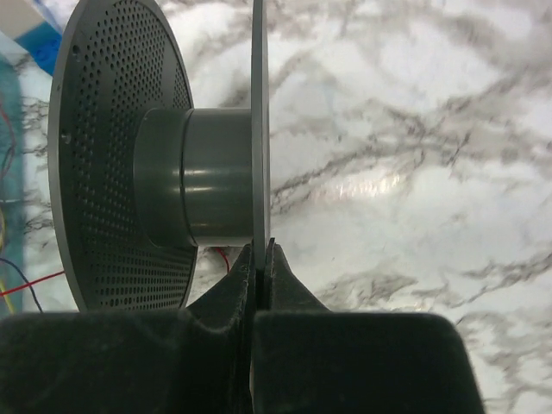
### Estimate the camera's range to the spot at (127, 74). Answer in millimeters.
149 mm

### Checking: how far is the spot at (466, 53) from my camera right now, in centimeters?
30.6 cm

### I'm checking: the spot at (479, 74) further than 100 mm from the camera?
yes

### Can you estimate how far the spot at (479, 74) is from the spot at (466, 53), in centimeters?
2.3 cm

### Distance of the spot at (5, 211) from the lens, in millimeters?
306 mm

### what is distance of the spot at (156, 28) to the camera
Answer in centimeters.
16.7 cm

